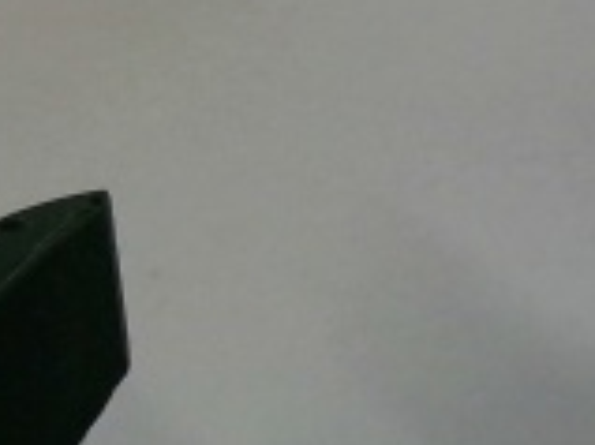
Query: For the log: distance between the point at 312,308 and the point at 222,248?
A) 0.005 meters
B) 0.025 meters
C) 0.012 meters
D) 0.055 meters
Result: B
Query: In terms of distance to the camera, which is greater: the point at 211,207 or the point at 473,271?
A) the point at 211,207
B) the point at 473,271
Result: A
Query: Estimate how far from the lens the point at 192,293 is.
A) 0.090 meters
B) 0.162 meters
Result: B
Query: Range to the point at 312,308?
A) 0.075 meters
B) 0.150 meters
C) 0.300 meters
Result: B
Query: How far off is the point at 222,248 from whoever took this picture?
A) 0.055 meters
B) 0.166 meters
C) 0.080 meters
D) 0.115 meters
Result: B
